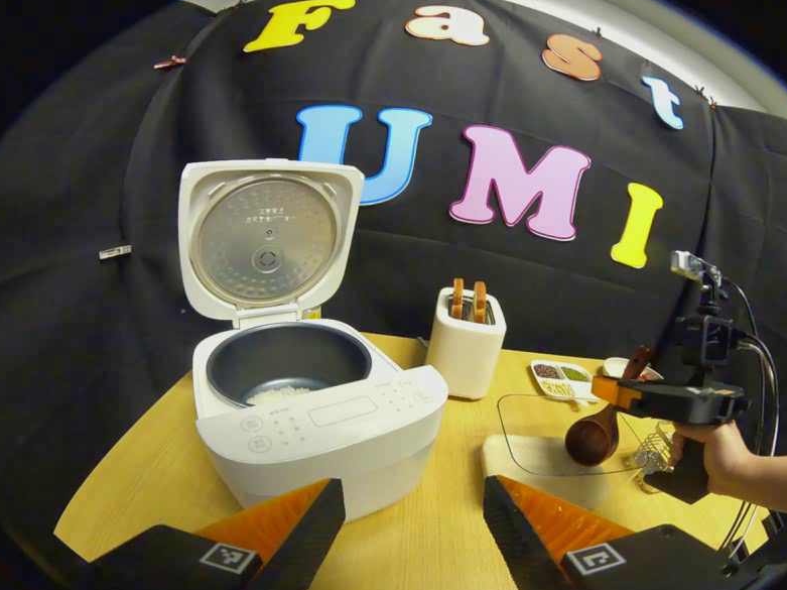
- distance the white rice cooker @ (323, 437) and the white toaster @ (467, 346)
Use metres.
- About 0.351 metres
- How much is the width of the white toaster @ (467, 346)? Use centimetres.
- About 12.0 centimetres
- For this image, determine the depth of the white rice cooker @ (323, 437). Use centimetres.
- About 21.0 centimetres
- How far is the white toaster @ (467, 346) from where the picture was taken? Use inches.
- About 20.5 inches
